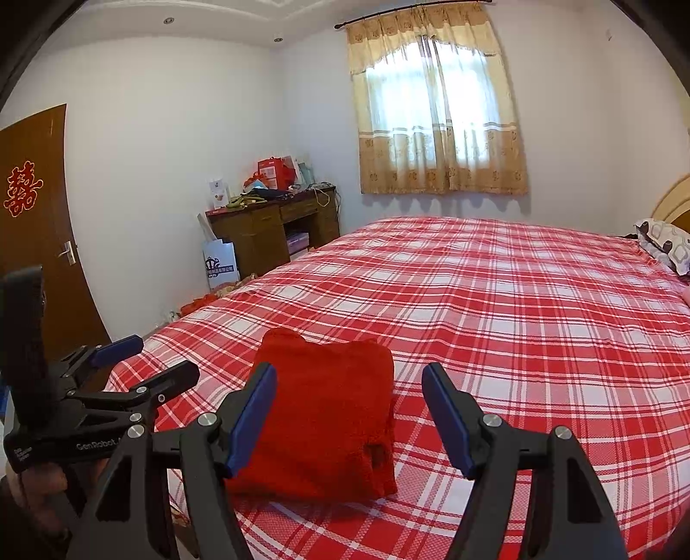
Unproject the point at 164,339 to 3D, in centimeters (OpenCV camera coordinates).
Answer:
(-42.5, 9.9, 50.6)

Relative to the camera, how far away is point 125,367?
0.413 meters

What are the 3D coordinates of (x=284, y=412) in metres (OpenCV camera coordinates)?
(-0.068, 0.127, 0.267)

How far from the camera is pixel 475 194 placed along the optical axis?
1893 mm

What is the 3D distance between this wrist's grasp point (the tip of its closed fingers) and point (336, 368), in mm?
211

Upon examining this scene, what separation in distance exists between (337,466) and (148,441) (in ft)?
0.576

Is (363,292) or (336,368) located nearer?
(336,368)

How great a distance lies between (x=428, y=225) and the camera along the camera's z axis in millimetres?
1183

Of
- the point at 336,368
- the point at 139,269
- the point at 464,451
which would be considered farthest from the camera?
the point at 139,269

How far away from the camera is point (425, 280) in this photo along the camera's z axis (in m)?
0.634

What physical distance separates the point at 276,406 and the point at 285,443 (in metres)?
0.060

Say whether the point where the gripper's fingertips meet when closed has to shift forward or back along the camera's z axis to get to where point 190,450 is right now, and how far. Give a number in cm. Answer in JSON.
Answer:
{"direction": "back", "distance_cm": 6.8}

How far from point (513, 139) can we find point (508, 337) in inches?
77.08

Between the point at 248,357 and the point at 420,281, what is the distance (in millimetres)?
425

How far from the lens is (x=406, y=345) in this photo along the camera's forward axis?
0.422 m

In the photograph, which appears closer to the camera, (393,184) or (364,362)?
(364,362)

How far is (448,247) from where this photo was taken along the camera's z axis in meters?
0.847

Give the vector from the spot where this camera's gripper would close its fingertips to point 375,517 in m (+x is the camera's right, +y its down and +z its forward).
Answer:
(0.025, 0.168, 0.052)

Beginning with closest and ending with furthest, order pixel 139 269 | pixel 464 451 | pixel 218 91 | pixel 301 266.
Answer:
1. pixel 464 451
2. pixel 301 266
3. pixel 139 269
4. pixel 218 91

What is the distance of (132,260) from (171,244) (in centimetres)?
35.6

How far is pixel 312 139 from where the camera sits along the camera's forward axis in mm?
2420

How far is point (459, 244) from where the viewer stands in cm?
85.5

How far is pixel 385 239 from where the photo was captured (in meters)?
1.028

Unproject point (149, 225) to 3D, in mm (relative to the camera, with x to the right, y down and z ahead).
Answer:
(-1454, -522, 1506)

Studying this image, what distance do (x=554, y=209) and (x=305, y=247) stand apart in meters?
2.190

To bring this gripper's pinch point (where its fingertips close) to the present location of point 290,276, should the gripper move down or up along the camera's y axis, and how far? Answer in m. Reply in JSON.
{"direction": "up", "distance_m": 0.095}

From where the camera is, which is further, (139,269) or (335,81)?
(335,81)
